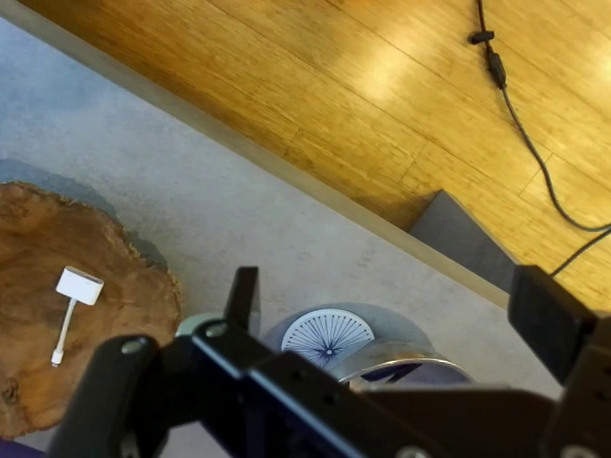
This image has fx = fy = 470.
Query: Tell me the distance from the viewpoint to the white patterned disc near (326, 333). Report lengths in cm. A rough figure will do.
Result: 50 cm
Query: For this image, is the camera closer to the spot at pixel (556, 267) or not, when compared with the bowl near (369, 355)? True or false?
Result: false
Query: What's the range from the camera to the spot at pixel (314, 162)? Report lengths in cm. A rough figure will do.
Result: 125 cm
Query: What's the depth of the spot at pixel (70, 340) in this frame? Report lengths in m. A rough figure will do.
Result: 0.48 m
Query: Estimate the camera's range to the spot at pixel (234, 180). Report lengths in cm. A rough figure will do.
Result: 44 cm
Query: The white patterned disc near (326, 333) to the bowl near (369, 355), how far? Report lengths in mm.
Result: 78 mm
